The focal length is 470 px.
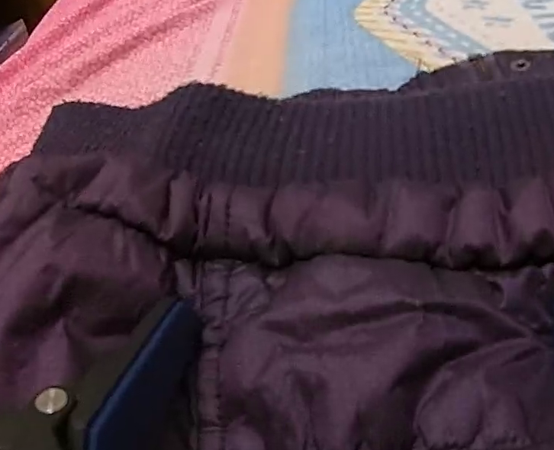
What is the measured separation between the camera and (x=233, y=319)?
0.410 feet

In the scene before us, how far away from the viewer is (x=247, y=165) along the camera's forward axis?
139 mm

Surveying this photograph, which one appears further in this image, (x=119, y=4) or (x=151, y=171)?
(x=119, y=4)

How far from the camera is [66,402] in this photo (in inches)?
2.97

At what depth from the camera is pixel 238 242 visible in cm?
13.2

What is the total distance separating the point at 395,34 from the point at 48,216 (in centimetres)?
23.5

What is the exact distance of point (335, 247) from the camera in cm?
12.2

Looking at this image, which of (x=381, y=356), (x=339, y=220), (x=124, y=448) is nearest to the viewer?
(x=124, y=448)

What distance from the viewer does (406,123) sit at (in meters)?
0.129

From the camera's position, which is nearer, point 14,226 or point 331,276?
point 331,276

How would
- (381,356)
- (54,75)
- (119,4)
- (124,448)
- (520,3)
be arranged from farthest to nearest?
(119,4), (54,75), (520,3), (381,356), (124,448)

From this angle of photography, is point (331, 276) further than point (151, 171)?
No

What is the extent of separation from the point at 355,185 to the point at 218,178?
4.1 centimetres

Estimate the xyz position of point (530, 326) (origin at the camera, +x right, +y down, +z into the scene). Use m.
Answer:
(0.061, 0.027, 0.102)

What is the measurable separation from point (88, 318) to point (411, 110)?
0.364 ft

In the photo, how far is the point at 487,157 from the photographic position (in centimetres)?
11.8

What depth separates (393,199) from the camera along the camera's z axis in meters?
0.121

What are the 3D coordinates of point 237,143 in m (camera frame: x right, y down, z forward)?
(-0.012, -0.025, 0.143)

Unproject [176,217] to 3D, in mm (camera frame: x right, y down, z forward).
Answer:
(-29, -2, 136)

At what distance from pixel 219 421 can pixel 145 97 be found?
250 mm

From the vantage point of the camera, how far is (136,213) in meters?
0.137

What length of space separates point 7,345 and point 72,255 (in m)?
0.034

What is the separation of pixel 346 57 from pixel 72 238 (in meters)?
0.205
